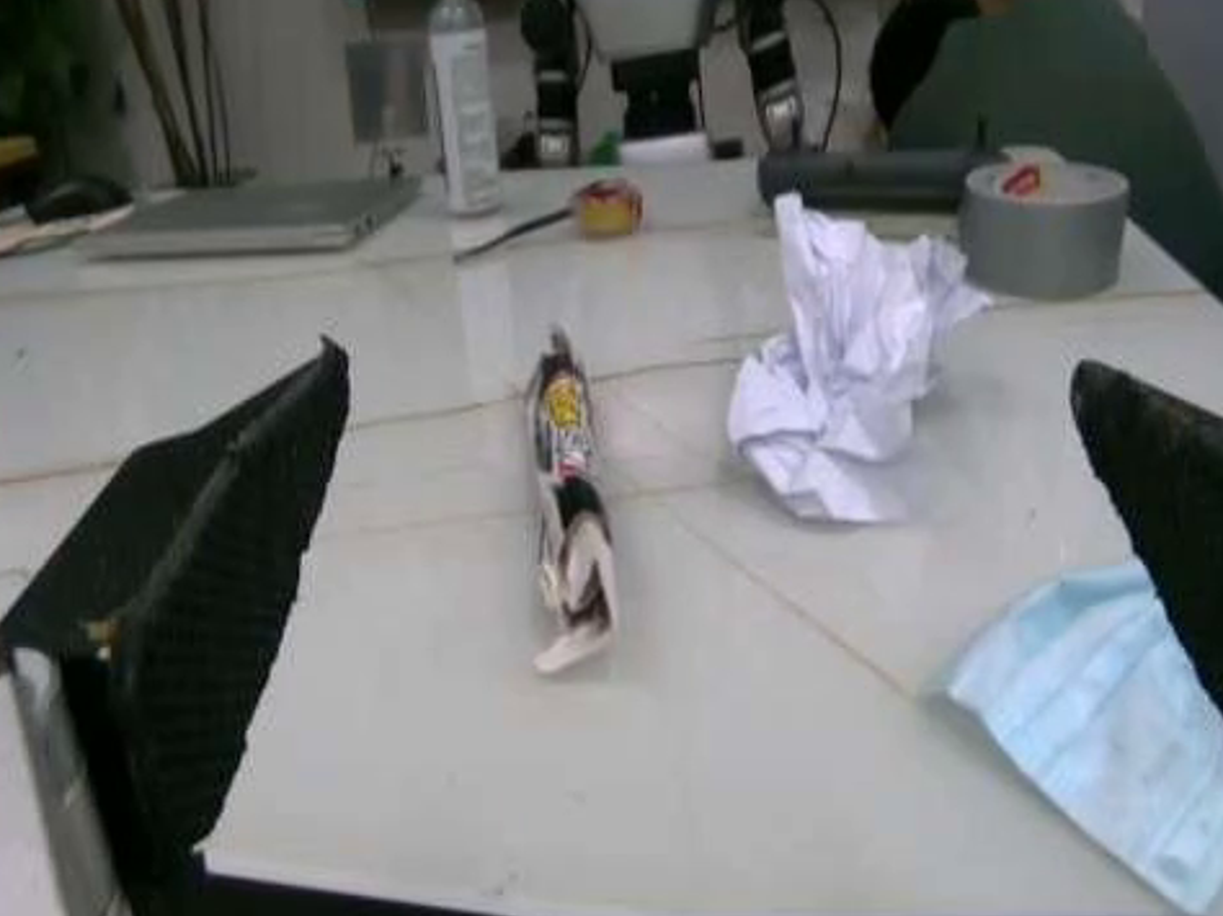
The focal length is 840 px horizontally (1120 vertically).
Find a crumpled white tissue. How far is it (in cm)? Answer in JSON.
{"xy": [847, 372], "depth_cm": 43.1}
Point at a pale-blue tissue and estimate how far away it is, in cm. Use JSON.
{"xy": [1090, 731], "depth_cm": 26.4}
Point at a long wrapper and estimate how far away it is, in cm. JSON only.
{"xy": [568, 488], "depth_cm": 34.8}
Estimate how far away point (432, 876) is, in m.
0.25
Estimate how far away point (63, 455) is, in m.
0.49
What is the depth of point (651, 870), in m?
0.24
